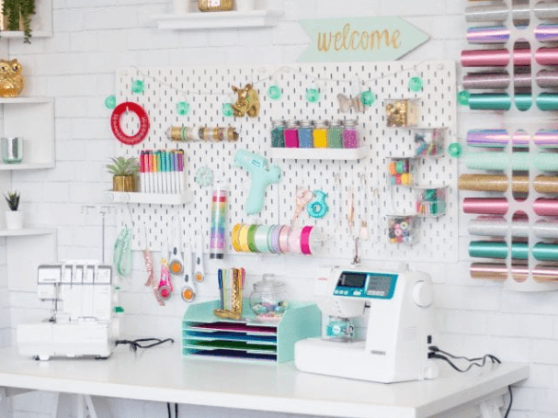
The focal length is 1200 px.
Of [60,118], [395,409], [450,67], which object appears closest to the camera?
[395,409]

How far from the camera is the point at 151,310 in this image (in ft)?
15.2

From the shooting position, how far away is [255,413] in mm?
4480

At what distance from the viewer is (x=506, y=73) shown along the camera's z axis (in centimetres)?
382

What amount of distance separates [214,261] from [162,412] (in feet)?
2.17

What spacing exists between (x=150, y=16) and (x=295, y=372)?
143 centimetres

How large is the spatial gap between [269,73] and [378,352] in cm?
118

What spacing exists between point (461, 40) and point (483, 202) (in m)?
0.58

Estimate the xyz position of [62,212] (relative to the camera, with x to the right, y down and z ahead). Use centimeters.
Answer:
(-86, 1, 480)

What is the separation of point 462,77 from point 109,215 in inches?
60.4

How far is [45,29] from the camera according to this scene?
4.76 m

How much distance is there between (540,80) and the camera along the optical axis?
375cm

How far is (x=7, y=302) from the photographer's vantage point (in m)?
4.90

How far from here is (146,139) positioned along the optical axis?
15.0ft

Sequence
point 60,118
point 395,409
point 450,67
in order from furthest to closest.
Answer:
point 60,118 > point 450,67 > point 395,409

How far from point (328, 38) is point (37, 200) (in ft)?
4.65

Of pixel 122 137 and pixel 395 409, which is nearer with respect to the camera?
pixel 395 409

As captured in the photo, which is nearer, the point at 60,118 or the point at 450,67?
the point at 450,67

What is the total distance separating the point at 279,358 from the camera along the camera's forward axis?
4.05 meters

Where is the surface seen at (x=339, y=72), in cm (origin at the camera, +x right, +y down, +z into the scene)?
(21, -48, 423)

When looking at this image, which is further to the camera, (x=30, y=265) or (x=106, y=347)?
(x=30, y=265)

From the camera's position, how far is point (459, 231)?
4086 millimetres

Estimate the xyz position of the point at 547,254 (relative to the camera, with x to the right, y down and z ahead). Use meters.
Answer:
(0.84, 0.14, 3.78)
